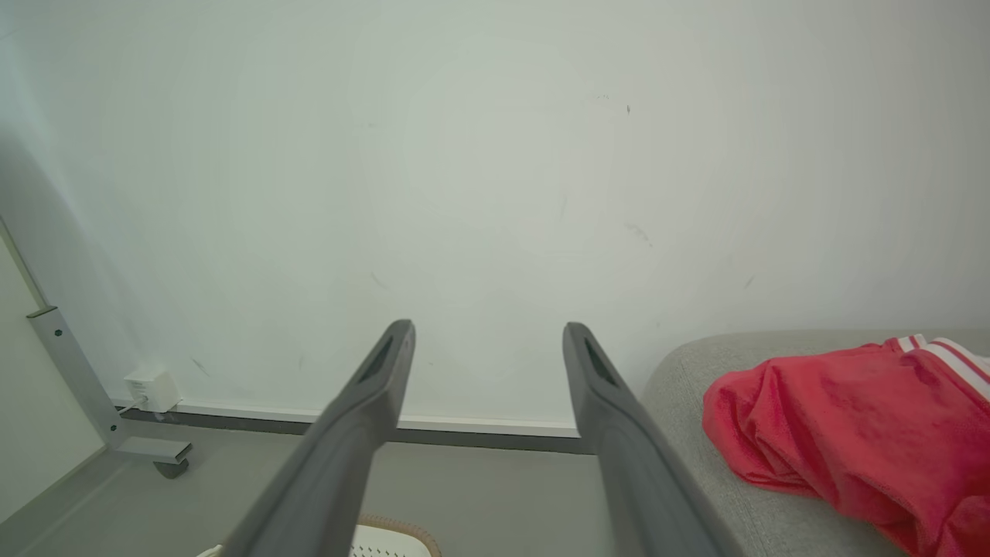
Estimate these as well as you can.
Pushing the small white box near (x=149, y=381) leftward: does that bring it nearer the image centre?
No.

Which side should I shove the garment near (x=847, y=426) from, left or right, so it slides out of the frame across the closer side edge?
Left.

